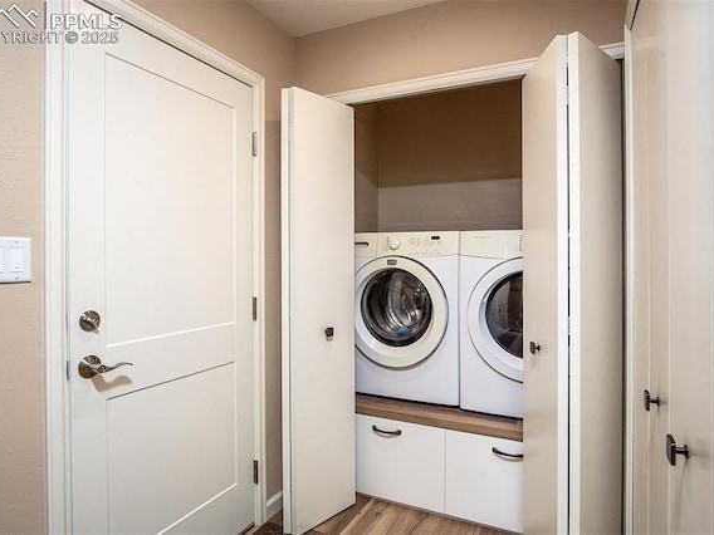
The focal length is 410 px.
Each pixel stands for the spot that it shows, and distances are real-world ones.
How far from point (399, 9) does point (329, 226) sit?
1.10m

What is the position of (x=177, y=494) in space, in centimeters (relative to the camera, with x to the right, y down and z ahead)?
(-69, 88, 159)

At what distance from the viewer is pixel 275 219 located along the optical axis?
2048 mm

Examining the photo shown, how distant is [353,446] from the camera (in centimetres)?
210

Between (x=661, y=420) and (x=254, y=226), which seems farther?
(x=254, y=226)

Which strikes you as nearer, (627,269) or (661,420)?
(661,420)

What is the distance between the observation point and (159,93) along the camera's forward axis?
4.92 ft

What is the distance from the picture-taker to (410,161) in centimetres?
313

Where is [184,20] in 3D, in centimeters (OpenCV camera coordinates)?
(-66, -94, 156)

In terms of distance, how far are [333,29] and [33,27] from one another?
1.39 meters

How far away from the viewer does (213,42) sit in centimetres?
169

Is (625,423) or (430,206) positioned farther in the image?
(430,206)

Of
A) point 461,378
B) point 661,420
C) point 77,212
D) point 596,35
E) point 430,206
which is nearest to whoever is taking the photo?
point 661,420

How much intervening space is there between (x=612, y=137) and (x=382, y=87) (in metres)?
1.06

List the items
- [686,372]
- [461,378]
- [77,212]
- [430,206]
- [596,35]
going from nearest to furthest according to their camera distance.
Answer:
[686,372], [77,212], [596,35], [461,378], [430,206]

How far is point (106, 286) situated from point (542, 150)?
1583mm

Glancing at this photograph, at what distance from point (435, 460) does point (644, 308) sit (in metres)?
1.23

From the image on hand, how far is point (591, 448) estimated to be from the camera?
1.35m

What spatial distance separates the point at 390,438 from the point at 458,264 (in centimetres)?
96

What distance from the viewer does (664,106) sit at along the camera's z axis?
0.91 metres

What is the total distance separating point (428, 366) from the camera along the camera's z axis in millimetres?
2056

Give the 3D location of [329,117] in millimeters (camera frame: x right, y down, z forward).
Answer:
(-128, -721, 1948)

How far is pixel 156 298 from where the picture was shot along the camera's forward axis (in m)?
1.51
